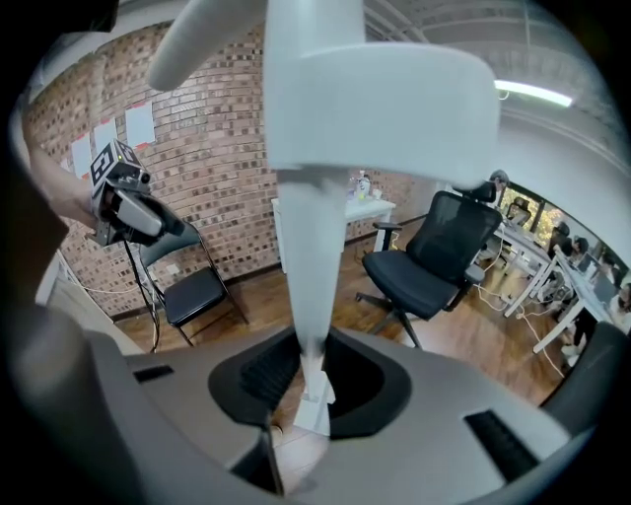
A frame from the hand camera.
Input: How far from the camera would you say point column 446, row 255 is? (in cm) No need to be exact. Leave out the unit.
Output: 76
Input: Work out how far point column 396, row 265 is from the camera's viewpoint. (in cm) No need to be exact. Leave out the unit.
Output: 83
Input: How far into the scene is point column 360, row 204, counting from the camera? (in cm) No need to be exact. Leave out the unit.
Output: 100
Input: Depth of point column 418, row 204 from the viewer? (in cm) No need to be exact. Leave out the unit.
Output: 248
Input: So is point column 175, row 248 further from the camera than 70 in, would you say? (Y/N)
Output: N
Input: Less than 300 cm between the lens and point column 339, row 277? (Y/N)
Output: Y
